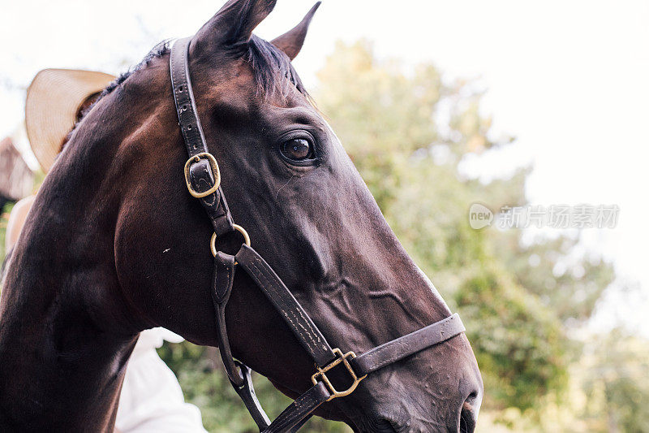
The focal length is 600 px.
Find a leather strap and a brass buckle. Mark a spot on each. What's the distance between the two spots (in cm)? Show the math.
Leather strap: at (196, 138), depth ≈ 66.9 cm
Brass buckle: at (333, 365), depth ≈ 62.6 cm
Offset across the image ≈ 28.4 cm
Depth offset = 66.9 - 62.6 = 4.3 cm
Total distance = sqrt(offset across the image^2 + depth offset^2) = sqrt(28.4^2 + 4.3^2) = 28.7 cm
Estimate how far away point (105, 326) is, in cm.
71.5
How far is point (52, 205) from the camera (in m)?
0.72
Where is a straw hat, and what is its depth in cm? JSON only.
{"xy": [57, 107], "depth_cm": 103.8}
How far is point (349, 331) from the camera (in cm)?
63.6
